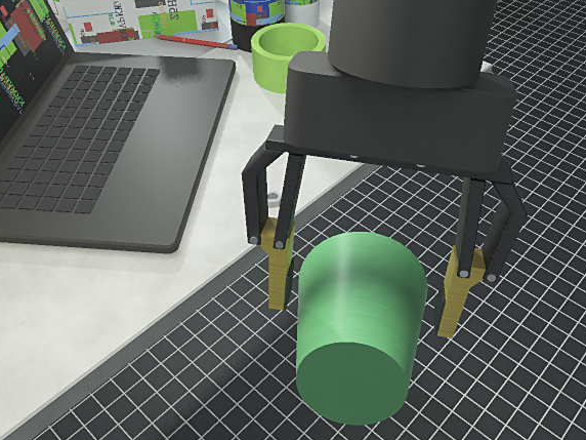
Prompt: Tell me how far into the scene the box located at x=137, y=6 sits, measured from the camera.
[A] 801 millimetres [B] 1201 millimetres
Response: [A] 801 millimetres

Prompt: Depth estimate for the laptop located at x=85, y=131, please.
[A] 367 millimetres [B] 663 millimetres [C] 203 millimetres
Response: [B] 663 millimetres

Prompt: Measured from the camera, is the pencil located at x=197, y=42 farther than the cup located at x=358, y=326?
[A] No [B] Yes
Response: [B] Yes

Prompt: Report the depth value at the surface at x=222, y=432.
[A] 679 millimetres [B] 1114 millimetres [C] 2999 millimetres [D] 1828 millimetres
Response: [B] 1114 millimetres

